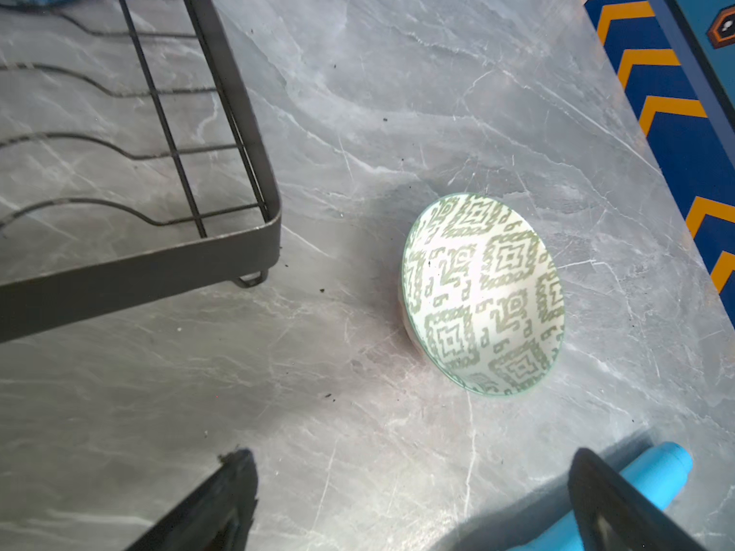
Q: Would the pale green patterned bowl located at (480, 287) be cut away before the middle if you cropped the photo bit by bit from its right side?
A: yes
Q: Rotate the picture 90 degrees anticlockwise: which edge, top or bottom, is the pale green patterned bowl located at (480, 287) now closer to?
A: top
